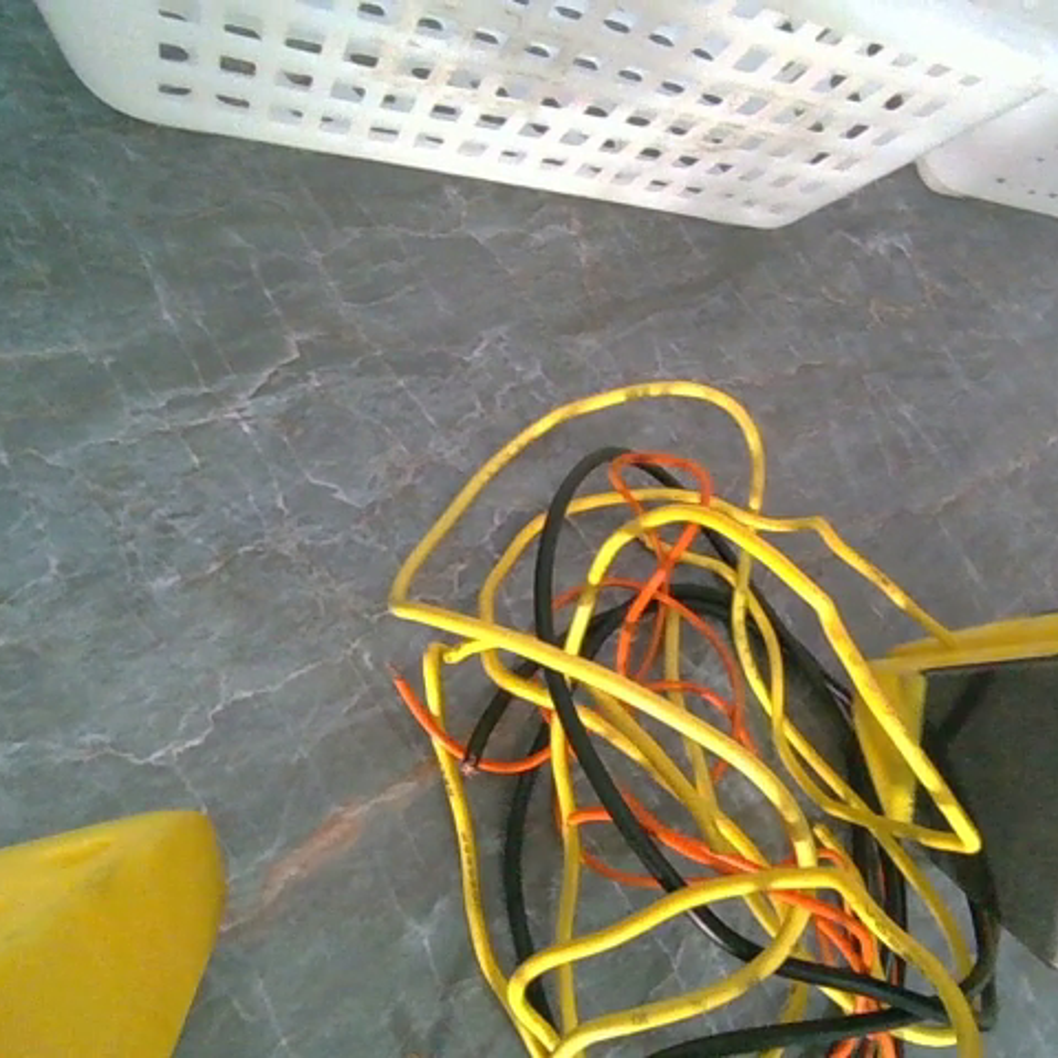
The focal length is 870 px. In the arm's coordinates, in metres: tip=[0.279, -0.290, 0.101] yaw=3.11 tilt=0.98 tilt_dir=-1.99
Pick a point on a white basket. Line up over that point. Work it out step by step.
White basket: pixel (743, 111)
Spot straight below the gripper: (416, 882)
Gap right in the picture ≈ 0.041 m
Gap up in the picture ≈ 0.159 m
Picture right, in the arm's axes = (cos(yaw), sin(yaw)) = (cos(3.11), sin(3.11)) = (-1.000, 0.032)
Picture up, in the arm's axes = (-sin(yaw), cos(yaw)) = (-0.032, -1.000)
Move = gap right * picture right + gap up * picture up = 0.041 * (-1.000, 0.032) + 0.159 * (-0.032, -1.000) = (-0.046, -0.158) m
Goal = tip + move = (0.279, -0.290) + (-0.046, -0.158) = (0.233, -0.448) m
Length of the move = sqrt((-0.046)^2 + (-0.158)^2) = 0.165 m
Lined up to begin with (within 0.02 m)? 0.165 >= 0.02, so no
